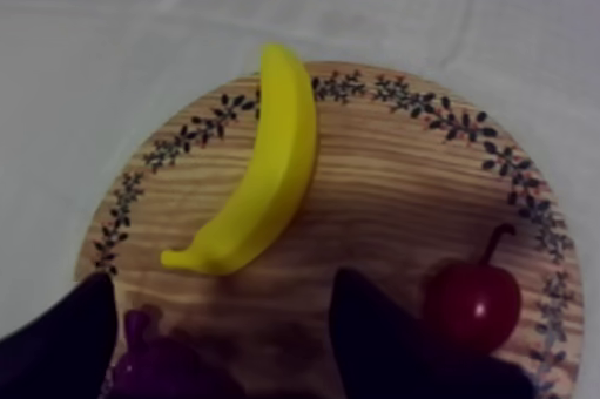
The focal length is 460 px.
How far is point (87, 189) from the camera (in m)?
0.329
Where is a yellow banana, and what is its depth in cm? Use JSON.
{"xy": [262, 181], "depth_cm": 23.4}
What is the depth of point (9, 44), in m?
0.428
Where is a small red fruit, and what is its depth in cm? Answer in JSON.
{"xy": [473, 303], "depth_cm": 17.5}
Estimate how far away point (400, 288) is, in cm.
22.1
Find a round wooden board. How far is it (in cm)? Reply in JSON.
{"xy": [386, 181], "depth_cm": 23.7}
